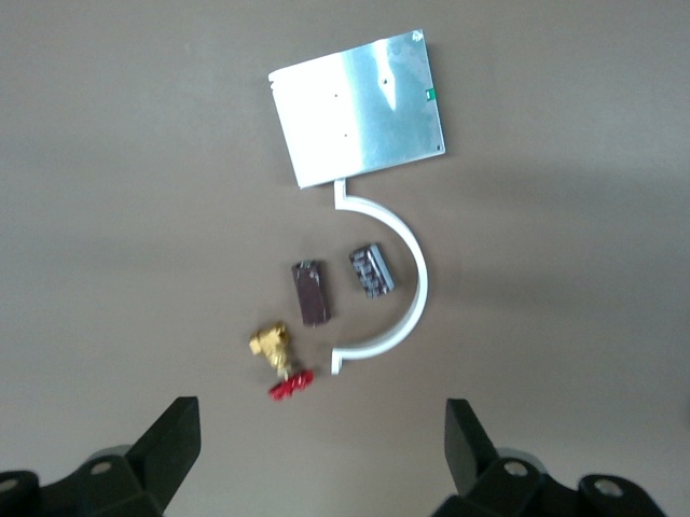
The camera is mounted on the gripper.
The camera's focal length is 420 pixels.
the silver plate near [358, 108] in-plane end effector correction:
Right 18 mm / up 175 mm
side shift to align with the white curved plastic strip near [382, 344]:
Right 44 mm
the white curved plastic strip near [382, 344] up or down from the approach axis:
Down
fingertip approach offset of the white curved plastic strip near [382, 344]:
256 mm
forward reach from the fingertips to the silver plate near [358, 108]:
199 mm
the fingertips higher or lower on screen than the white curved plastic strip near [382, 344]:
Lower
